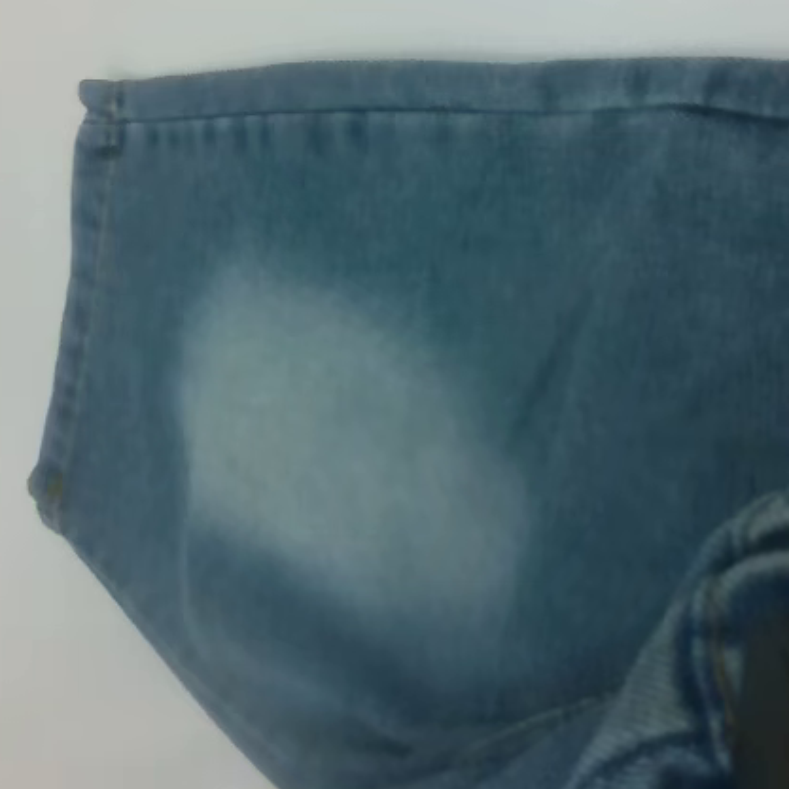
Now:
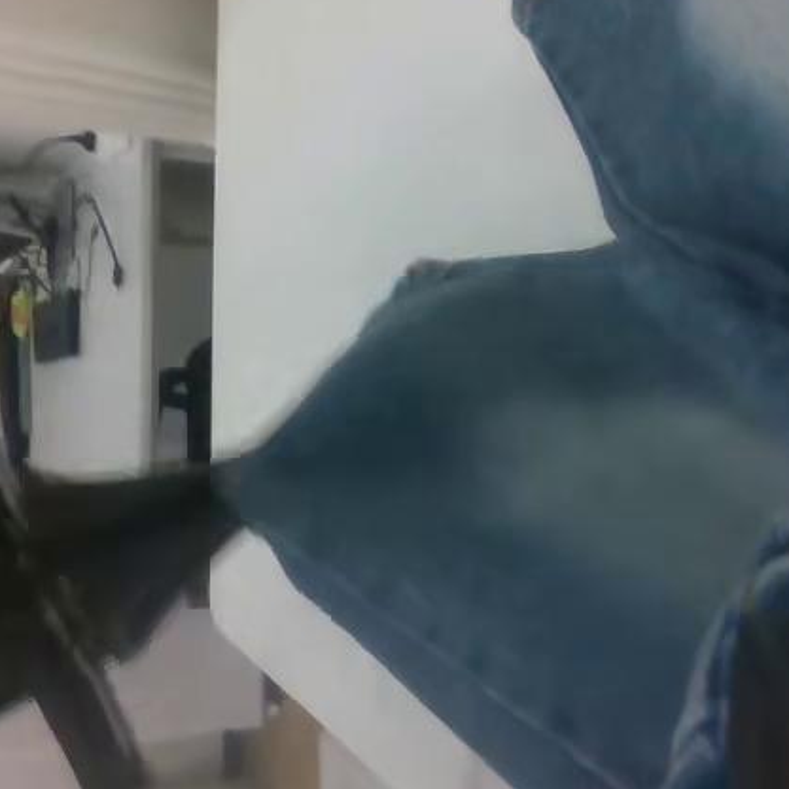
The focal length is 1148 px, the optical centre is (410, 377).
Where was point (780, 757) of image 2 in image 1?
on the gripper
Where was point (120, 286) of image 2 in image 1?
out of view
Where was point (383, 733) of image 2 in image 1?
out of view
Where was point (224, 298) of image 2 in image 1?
out of view
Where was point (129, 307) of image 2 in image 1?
out of view
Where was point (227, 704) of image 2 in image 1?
out of view
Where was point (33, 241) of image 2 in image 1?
out of view
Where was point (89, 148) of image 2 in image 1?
out of view
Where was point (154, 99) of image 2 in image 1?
out of view
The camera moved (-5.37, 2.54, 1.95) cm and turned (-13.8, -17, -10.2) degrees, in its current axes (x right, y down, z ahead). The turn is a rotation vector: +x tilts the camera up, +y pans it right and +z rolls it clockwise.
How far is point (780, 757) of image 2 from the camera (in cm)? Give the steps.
In image 1: it moves with the camera, so can't triangulate
Depth ≈ 9.0 cm
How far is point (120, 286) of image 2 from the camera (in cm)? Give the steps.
In image 1: out of view, so can't triangulate
Depth ≈ 191.4 cm
